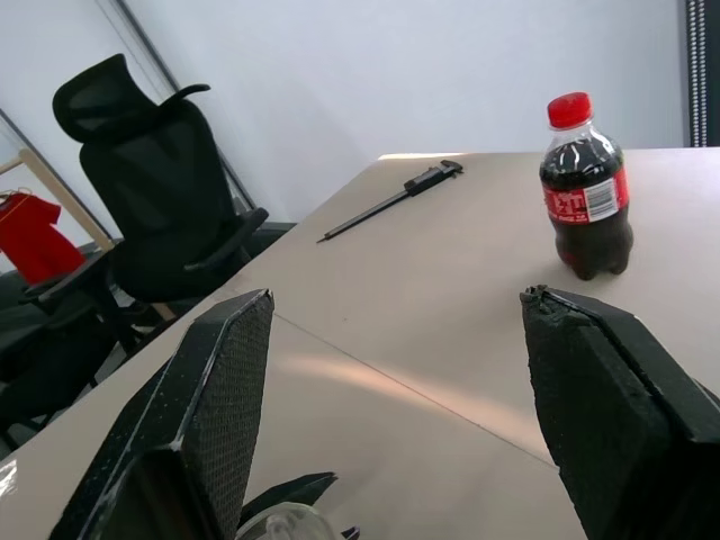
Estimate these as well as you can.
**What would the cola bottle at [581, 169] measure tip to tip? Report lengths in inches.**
It measures roughly 5.6 in.

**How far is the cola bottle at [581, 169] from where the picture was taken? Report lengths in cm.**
I'd say 31.9 cm.

